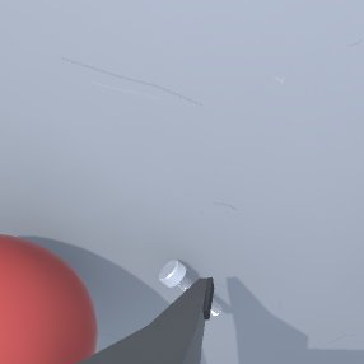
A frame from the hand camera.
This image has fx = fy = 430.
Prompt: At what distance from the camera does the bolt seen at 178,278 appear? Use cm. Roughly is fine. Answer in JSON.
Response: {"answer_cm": 16}

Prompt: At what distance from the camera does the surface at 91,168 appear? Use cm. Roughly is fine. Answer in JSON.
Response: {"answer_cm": 15}

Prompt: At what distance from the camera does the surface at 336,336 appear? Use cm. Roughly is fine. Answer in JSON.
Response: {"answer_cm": 17}

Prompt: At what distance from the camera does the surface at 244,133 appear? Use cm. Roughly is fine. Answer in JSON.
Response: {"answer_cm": 13}

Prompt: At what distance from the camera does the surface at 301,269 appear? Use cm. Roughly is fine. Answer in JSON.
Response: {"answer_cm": 15}

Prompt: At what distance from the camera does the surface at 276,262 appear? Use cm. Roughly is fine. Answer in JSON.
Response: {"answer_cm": 16}

